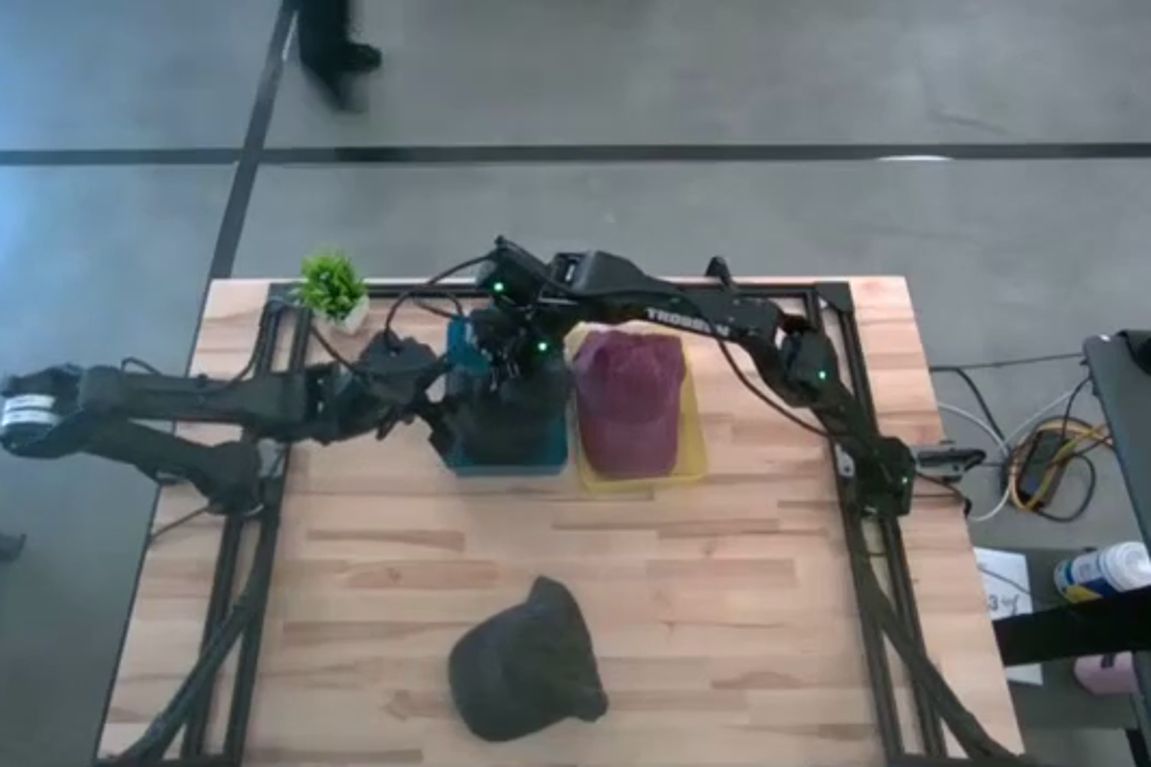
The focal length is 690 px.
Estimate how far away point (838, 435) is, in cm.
85.4
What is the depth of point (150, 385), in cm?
70.5
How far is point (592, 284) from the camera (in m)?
0.75
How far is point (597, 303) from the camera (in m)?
0.75
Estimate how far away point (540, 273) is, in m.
0.79
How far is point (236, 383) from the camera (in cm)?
74.6
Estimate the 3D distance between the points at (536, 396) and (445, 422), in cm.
11.8
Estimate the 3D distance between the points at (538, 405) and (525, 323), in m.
0.10
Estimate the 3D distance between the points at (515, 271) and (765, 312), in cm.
27.8
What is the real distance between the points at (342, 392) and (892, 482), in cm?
69.6
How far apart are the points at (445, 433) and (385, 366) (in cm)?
12.9
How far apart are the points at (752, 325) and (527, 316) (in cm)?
27.1
